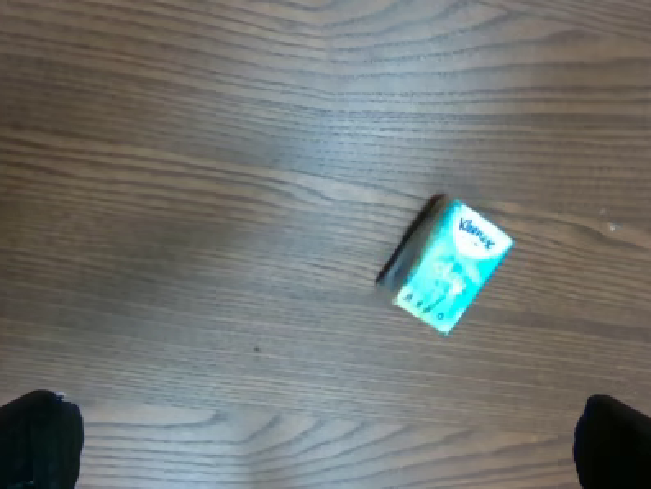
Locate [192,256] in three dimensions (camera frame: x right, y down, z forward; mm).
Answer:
(-82, 7, 329)

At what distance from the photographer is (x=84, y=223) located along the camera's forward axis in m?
0.314

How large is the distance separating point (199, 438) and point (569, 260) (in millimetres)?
281

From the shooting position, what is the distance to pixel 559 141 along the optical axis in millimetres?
351

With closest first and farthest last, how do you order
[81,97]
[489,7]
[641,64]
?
[81,97]
[489,7]
[641,64]

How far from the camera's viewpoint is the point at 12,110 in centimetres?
29.5

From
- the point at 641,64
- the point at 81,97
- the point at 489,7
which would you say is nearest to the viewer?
the point at 81,97

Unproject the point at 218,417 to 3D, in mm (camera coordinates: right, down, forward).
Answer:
(-70, 114, 355)

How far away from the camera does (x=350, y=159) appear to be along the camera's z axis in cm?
33.2

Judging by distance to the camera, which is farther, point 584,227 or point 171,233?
point 584,227

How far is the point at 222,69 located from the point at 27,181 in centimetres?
13.0

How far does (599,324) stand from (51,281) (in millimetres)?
371

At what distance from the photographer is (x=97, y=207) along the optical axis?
314 mm

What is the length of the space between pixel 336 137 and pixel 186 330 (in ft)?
0.505

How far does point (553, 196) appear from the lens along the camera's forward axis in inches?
14.13

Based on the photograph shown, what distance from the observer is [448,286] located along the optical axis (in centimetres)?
32.9

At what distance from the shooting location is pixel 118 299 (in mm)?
327

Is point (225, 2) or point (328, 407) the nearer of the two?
point (225, 2)

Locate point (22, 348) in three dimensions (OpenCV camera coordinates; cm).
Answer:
(-18.5, 6.3, 32.4)

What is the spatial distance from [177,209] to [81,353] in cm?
10.9

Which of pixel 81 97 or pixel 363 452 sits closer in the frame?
pixel 81 97

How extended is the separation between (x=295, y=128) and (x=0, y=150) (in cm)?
16.9

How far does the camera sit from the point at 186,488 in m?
0.362
